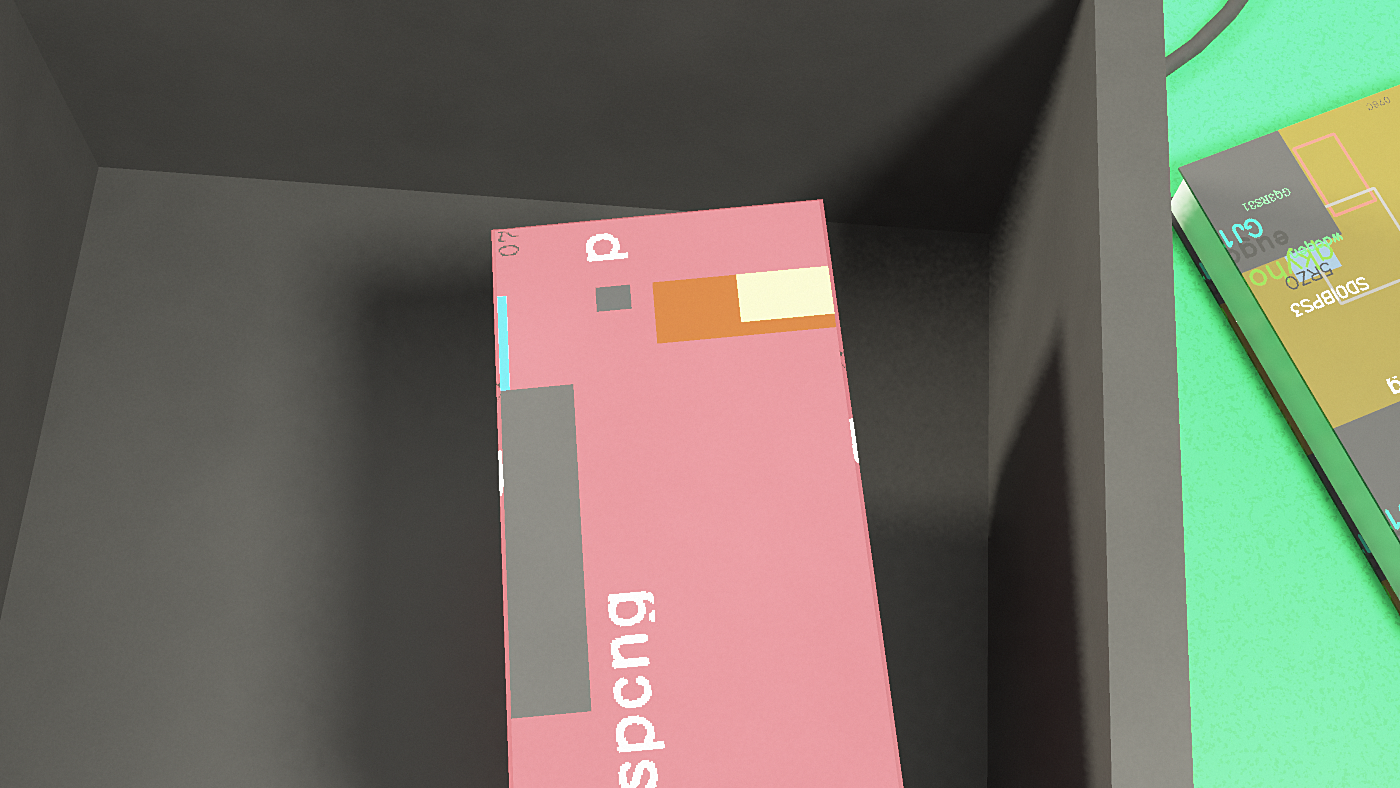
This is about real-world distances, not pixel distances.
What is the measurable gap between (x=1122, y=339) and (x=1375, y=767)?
15.7 cm

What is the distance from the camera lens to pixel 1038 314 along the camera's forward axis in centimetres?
41.3

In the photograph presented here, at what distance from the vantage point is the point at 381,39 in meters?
0.423

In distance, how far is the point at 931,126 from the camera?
17.41 inches

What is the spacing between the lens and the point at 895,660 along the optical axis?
444 mm

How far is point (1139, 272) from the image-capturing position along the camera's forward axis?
0.354m

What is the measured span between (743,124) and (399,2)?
0.087 metres

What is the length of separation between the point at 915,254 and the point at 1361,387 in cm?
11.5

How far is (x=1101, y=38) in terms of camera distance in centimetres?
37.4

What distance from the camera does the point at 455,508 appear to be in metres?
0.454

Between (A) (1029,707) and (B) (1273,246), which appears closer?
(A) (1029,707)

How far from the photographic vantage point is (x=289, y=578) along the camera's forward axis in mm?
445

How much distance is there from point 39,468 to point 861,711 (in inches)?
9.29

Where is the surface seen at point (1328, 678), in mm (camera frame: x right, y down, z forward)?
(151, 68, 449)

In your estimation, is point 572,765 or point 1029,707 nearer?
point 572,765

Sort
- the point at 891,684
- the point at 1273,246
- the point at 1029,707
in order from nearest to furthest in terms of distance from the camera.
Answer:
1. the point at 1029,707
2. the point at 891,684
3. the point at 1273,246

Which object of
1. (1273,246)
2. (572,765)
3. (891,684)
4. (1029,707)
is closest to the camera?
(572,765)

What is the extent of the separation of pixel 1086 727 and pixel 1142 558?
3.3 centimetres

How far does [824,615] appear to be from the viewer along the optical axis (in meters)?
0.323

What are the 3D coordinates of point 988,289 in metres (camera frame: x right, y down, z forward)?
(0.074, -0.027, 0.483)

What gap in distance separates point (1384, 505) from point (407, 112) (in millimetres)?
252

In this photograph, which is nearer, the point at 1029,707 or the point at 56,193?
the point at 1029,707

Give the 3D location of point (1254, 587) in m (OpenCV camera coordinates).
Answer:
(0.135, 0.047, 0.457)
